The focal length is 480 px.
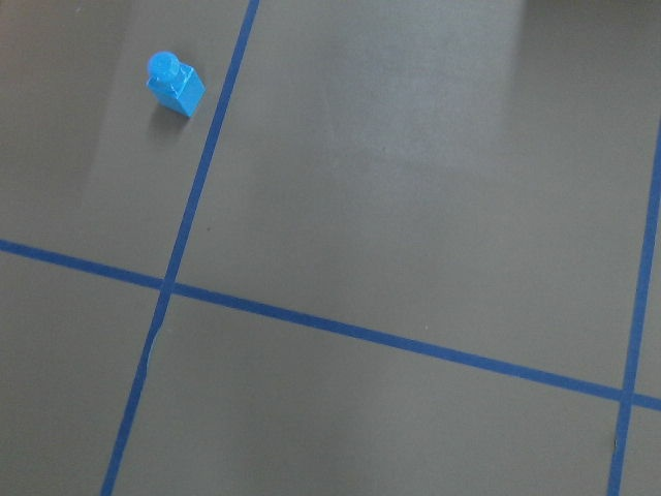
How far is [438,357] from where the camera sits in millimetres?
406

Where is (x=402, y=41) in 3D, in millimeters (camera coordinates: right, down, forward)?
(67, -194, 452)

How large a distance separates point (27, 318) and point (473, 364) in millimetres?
387

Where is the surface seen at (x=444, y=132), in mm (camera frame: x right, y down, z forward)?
(103, -104, 437)

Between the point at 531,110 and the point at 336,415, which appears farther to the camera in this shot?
the point at 531,110

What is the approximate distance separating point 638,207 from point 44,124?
21.51 inches

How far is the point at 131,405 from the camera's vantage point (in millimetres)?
403

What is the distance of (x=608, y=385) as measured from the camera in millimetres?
400

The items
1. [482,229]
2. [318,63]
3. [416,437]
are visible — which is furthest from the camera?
[318,63]

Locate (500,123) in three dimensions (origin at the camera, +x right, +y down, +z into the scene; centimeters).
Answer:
(15.5, -11.3, 43.8)

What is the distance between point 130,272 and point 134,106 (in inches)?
6.11

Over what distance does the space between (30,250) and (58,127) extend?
0.12 m

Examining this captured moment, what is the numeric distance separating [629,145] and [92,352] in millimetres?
511

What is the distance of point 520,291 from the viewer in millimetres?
414

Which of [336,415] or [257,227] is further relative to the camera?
[257,227]

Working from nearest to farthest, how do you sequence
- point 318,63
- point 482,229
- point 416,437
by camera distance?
point 416,437
point 482,229
point 318,63

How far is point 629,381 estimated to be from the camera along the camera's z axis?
400 millimetres

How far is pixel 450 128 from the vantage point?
43.8cm

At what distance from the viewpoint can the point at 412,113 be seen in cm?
44.1

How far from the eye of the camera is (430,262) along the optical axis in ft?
1.37

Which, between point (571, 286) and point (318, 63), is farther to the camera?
point (318, 63)

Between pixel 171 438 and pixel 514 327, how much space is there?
30.4 centimetres

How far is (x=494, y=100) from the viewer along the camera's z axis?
441 millimetres
